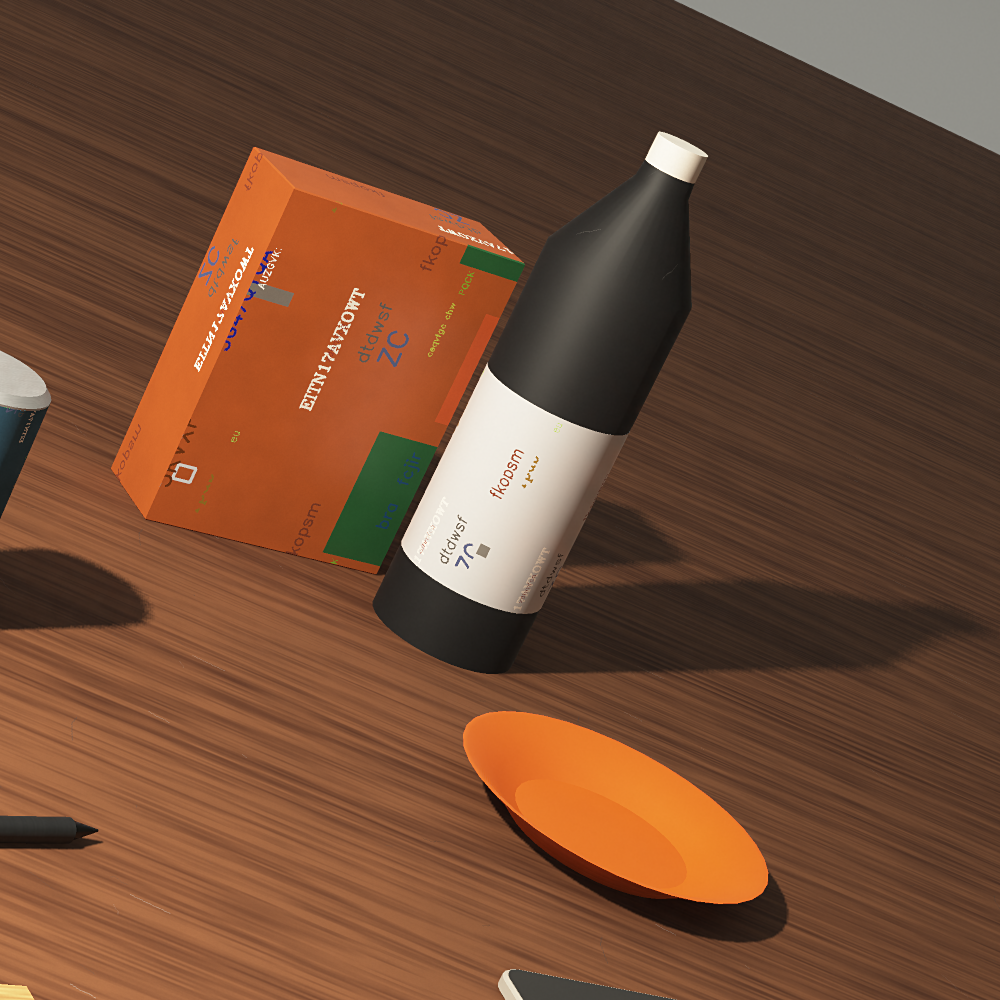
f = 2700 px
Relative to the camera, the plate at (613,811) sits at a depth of 1.41 m.
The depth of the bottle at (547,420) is 1.46 m.
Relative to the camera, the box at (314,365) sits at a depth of 1.50 m.
